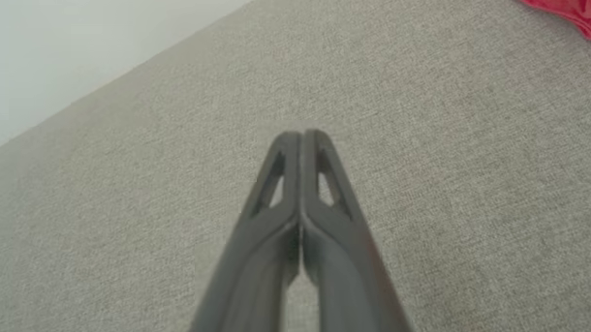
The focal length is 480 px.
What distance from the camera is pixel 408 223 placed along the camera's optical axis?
19.6 cm

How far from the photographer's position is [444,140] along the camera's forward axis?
20.9 centimetres

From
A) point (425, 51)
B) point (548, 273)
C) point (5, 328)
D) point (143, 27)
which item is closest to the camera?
point (548, 273)

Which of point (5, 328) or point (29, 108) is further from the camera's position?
point (29, 108)

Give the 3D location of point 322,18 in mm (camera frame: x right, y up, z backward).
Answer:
(19, 106, -334)

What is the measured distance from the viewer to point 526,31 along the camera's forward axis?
223 mm

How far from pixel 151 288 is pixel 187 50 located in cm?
25.6

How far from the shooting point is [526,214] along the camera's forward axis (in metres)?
0.173

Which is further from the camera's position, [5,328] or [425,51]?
[5,328]

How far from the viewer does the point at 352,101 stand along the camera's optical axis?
255 mm

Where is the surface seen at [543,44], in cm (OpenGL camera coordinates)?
(11.5, 5.7, -21.3)

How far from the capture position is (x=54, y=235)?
32.7cm

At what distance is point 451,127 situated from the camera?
0.212 metres

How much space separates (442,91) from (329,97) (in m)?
0.065

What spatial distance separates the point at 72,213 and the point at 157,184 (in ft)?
0.252

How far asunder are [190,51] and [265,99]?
164mm

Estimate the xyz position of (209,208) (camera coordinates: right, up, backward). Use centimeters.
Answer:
(-4.6, -2.2, -26.1)

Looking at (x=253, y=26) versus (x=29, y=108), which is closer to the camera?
(x=253, y=26)

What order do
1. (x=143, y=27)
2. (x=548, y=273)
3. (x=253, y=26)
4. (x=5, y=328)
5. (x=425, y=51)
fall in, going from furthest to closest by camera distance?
(x=143, y=27), (x=253, y=26), (x=5, y=328), (x=425, y=51), (x=548, y=273)

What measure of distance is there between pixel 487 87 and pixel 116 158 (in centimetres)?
26.0

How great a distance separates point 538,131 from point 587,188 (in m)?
0.032

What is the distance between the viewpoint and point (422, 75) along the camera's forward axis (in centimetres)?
24.0

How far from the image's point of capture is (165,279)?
0.247m
